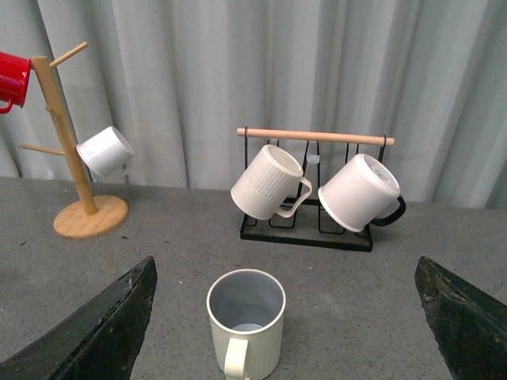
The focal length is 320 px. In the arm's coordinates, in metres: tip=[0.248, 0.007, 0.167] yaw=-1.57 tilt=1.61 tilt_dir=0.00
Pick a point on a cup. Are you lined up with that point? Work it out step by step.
Cup: at (245, 321)
Where the gripper would land if lowered straight down: below the image
Offset right in the image ≈ -0.026 m
Offset up in the image ≈ 0.203 m
Image right, in the arm's axes = (cos(yaw), sin(yaw)) = (cos(-1.57), sin(-1.57)) = (0.001, -1.000)
Image up, in the arm's axes = (-sin(yaw), cos(yaw)) = (1.000, 0.001)
Move = offset right × image right + offset up × image up = -0.026 × (0.001, -1.000) + 0.203 × (1.000, 0.001) = (0.203, 0.026) m
New position = tip + move = (0.248, 0.007) + (0.203, 0.026) = (0.451, 0.033) m
Length of the move = √(0.203² + 0.026²) = 0.205 m
Lined up (within 0.02 m)? 0.205 ≥ 0.02, so no
